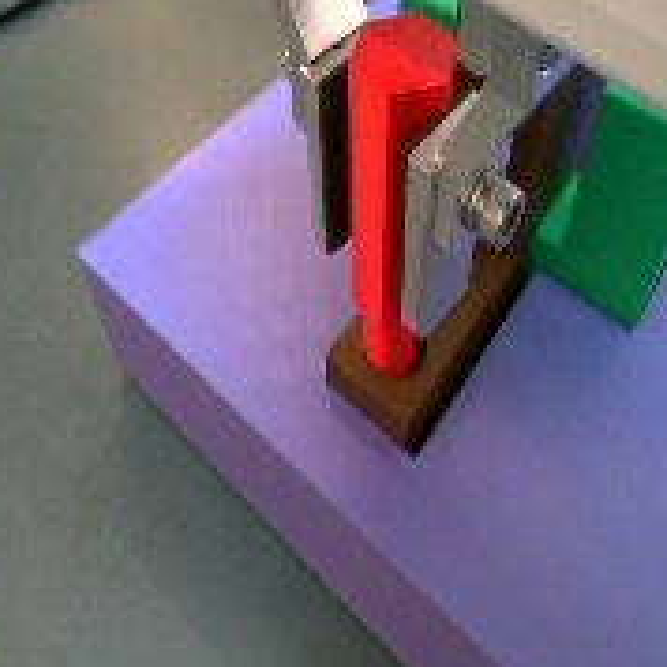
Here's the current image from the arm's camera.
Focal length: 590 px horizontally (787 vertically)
### If you measured straight from pixel 489,215 to pixel 106,567 with a ruler, what would you get in millimeters? A rough figure will do.
168mm

### Say the depth of pixel 489,215. Give it in millimeters. A rough figure will do.
115mm

### distance from camera to pixel 275,290 in millimeters? A rough figure will do.
202mm

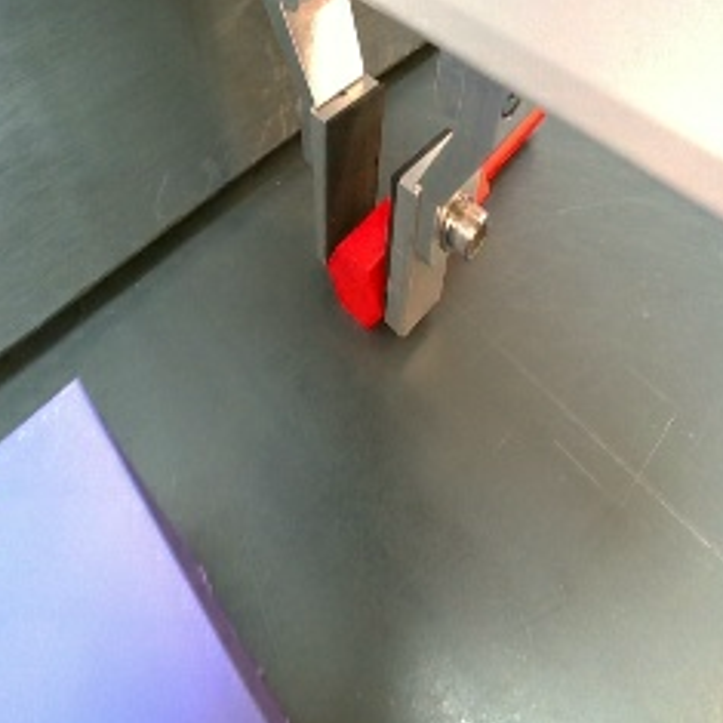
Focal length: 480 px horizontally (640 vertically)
### If you measured straight from pixel 619,383 to pixel 99,219 with a ruler, what would you get in millimeters? A rough figure will do.
162mm

### Say the depth of pixel 99,219. Give it in millimeters. A rough figure will do.
149mm

### distance from camera to pixel 16,78 in millimeters? A rough figure will do.
136mm

